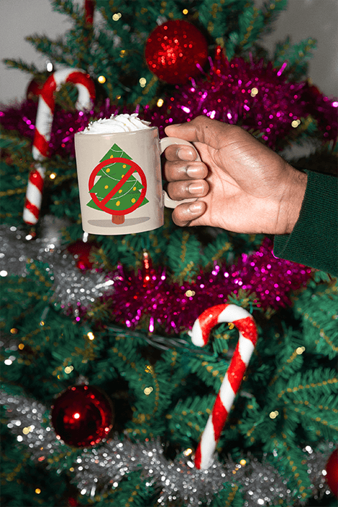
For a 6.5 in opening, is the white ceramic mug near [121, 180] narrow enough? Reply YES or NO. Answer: YES.
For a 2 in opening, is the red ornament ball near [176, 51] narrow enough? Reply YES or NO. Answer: NO.
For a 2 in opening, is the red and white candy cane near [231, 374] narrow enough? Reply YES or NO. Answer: NO.
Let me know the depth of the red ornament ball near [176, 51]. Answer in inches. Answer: Maybe 22.4 in.
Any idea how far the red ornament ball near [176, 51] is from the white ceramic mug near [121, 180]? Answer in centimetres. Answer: That's roughly 19.3 cm.
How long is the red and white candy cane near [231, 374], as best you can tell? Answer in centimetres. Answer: I'd say 19.9 cm.
